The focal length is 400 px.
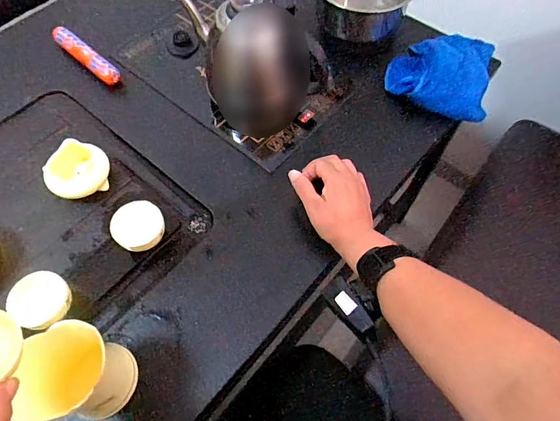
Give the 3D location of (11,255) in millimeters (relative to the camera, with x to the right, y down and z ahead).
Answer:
(-332, 56, 492)

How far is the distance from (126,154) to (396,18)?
0.464 m

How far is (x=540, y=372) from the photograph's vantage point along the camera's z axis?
268 mm

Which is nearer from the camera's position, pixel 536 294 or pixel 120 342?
pixel 120 342

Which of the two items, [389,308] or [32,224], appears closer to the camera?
[389,308]

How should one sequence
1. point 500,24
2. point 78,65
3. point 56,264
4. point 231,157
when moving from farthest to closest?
1. point 500,24
2. point 78,65
3. point 231,157
4. point 56,264

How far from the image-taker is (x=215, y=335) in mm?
457

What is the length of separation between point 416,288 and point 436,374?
73 millimetres

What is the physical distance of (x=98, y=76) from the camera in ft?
2.001

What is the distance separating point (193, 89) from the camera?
0.631 metres

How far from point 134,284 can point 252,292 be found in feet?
0.467

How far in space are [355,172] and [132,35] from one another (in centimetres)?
46.0

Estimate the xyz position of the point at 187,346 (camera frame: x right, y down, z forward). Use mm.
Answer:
(-104, 153, 449)

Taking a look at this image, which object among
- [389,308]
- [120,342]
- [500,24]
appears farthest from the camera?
[500,24]

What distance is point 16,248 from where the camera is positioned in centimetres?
49.7

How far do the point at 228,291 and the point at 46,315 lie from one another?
0.635 ft

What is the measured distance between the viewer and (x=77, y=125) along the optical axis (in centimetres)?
59.8

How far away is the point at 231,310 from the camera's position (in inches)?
18.53

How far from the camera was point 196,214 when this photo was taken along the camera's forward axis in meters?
0.531

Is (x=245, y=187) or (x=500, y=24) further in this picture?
(x=500, y=24)

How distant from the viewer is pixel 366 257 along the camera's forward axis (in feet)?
1.389

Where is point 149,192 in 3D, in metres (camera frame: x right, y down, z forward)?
(-0.178, -0.024, 0.540)

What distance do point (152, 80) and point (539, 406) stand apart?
0.631 m
